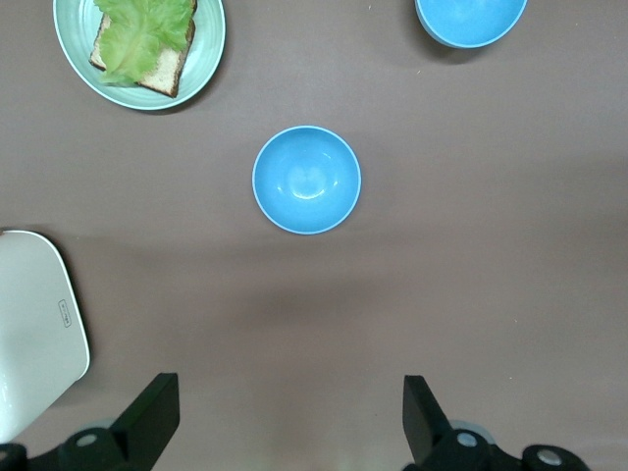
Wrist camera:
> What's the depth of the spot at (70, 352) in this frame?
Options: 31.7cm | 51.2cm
51.2cm
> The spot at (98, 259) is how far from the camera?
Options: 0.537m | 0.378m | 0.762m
0.537m
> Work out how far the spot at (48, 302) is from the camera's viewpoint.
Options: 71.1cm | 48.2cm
48.2cm
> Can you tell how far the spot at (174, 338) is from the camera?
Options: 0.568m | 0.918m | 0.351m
0.568m
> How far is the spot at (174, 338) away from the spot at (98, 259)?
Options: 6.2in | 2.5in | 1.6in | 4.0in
6.2in
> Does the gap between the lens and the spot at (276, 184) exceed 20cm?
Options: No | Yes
Yes
